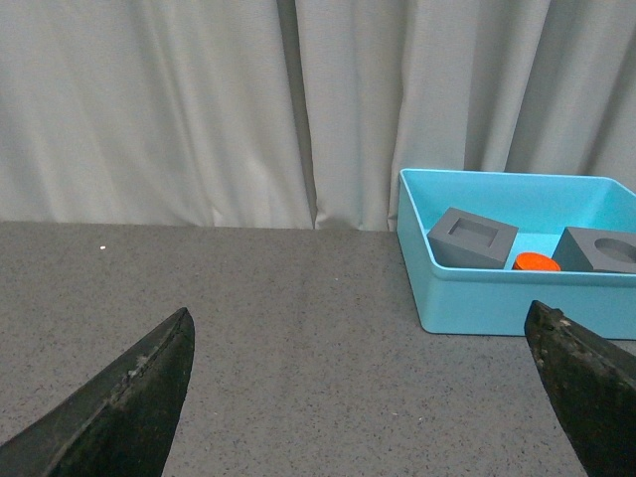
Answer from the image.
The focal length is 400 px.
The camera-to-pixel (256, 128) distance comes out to 55.5 cm.
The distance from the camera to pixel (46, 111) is 53.9 cm.
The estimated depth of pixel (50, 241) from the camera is 58.8 cm.
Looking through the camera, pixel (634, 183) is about 61.2 cm away.
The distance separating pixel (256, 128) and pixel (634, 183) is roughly 58.6 cm.
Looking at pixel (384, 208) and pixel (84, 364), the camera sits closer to pixel (84, 364).
